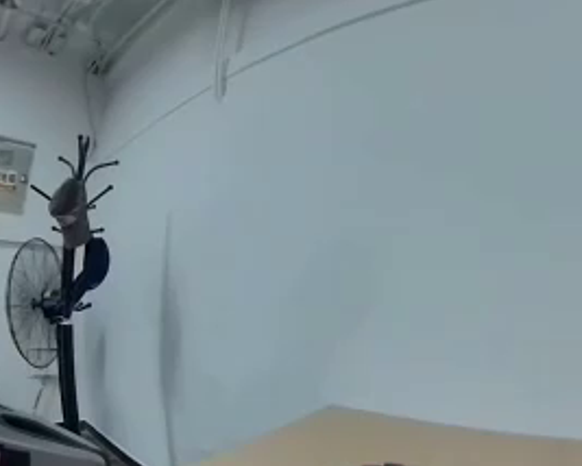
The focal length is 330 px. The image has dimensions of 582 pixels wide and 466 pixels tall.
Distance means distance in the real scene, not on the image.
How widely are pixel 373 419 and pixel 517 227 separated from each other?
2.144 ft

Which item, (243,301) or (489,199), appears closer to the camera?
(489,199)

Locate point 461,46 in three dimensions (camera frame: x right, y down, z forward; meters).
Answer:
(0.491, -0.615, 0.915)

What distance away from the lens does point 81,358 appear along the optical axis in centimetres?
253.9

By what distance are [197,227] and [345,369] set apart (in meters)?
0.98

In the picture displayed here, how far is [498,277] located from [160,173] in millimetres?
1816

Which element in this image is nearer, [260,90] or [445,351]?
[445,351]

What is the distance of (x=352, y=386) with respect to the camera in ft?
3.00

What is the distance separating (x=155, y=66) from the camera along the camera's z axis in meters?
2.38

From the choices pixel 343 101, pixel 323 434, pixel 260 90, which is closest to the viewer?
pixel 323 434

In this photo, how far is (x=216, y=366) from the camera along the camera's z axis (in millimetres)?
1343

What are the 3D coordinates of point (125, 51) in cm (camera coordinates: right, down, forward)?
(-162.4, -175.4, 308.8)

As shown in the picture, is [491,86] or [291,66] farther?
[291,66]

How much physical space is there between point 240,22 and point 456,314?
1.85 meters

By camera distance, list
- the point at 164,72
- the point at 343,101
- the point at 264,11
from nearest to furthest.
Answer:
the point at 343,101 < the point at 264,11 < the point at 164,72

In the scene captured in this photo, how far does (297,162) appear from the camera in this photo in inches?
48.77

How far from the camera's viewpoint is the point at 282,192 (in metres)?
1.25

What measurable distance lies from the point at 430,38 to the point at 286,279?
95.7 cm

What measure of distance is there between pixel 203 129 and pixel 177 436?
1535mm

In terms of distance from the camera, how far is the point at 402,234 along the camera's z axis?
911mm

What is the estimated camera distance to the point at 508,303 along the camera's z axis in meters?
0.68

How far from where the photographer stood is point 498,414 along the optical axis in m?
0.62

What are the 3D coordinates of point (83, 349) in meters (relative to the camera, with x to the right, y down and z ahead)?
(-1.736, 0.857, 2.515)
